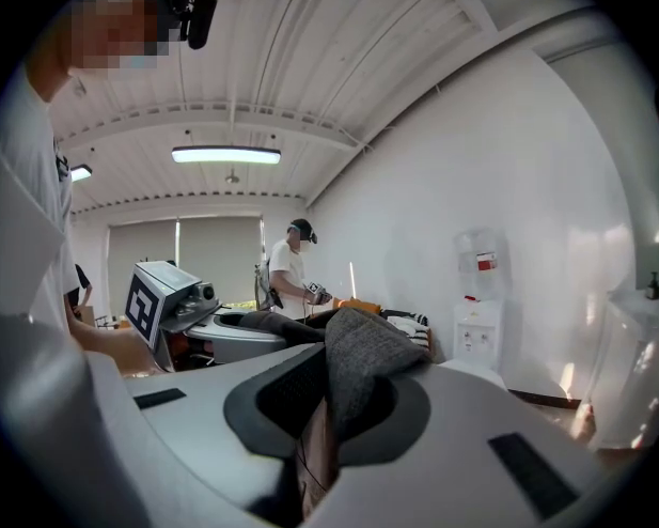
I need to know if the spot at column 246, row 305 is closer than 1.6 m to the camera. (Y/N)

N

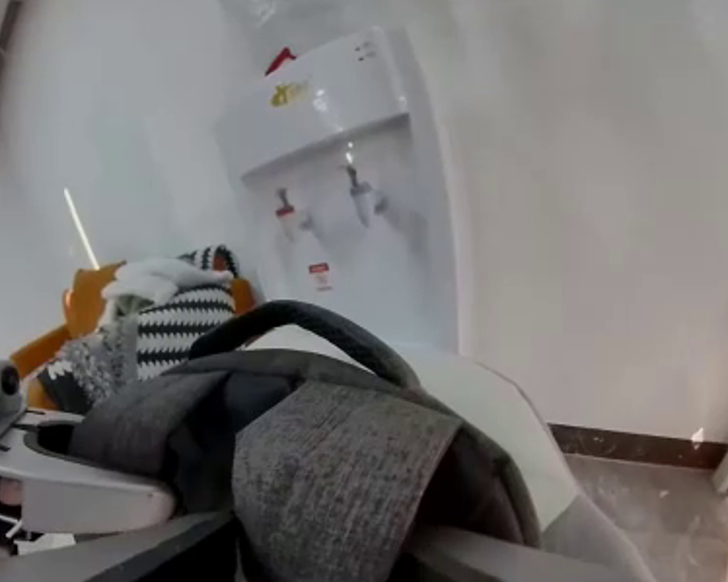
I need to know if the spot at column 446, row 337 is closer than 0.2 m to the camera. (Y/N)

N

